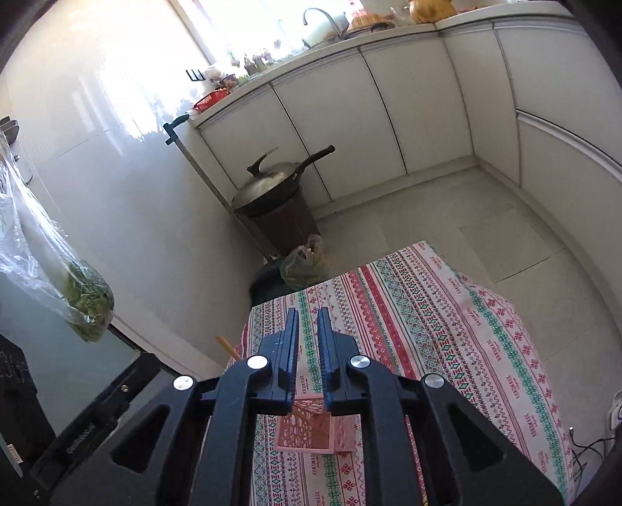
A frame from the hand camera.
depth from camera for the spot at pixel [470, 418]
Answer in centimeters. 4.5 cm.
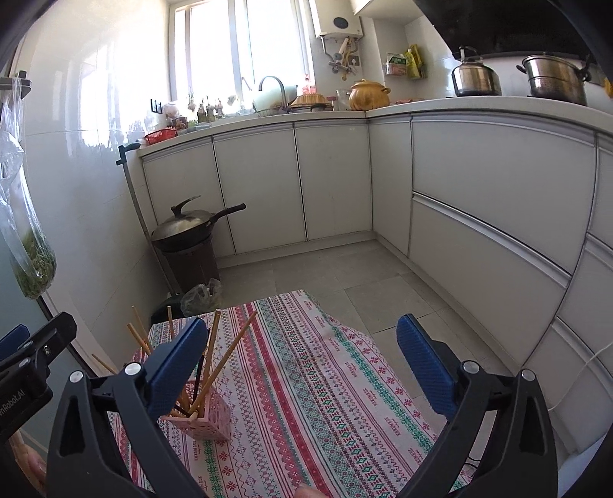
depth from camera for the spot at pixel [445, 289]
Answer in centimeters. 80.0 cm.
